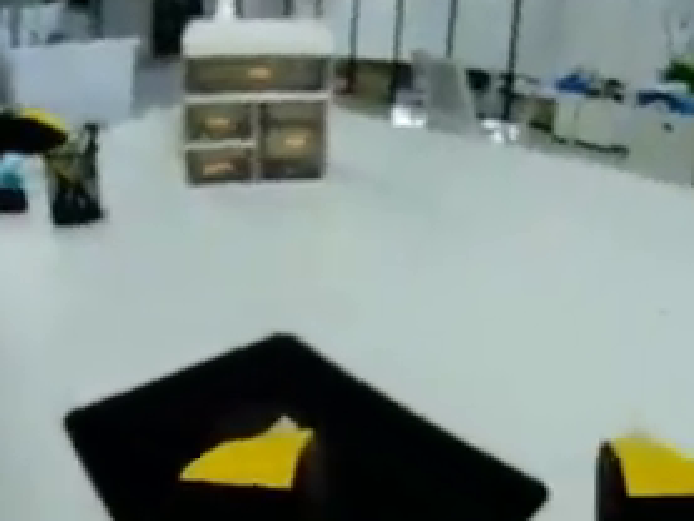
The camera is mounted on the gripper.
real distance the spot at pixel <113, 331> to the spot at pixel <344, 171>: 57 cm
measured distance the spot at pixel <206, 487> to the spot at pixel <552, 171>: 99 cm
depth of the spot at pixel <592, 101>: 267 cm
